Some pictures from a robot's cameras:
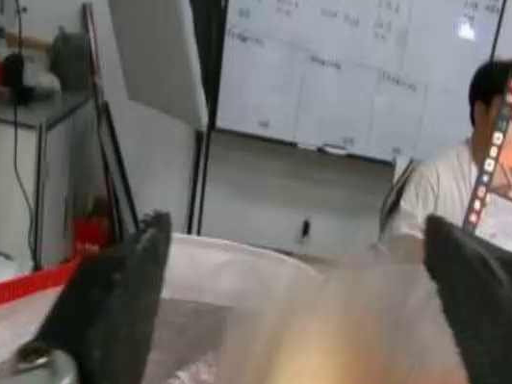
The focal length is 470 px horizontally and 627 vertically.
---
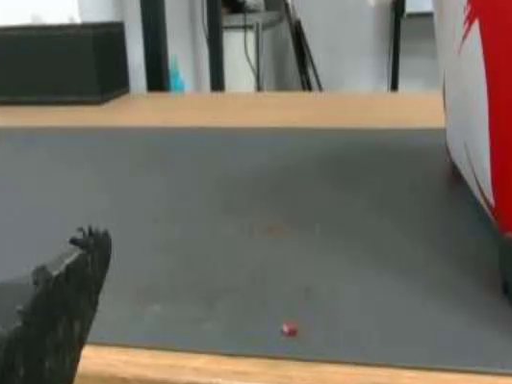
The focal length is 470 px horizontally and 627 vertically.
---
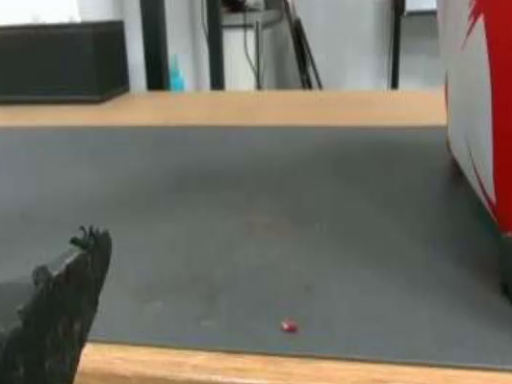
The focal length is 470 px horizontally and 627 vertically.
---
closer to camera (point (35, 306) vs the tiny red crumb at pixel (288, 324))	Point (35, 306).
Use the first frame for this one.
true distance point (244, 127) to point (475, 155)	1.29 m.
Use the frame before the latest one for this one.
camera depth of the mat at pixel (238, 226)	0.36 m.
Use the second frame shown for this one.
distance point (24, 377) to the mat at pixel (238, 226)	0.27 m.
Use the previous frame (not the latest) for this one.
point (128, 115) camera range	0.71 m.
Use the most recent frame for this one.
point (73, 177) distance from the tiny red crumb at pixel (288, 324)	0.30 m.
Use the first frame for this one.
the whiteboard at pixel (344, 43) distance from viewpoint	2.74 m.
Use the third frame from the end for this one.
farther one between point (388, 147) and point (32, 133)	Point (388, 147).
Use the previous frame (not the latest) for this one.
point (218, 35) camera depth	1.57 m.
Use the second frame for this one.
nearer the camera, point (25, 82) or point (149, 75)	Point (25, 82).
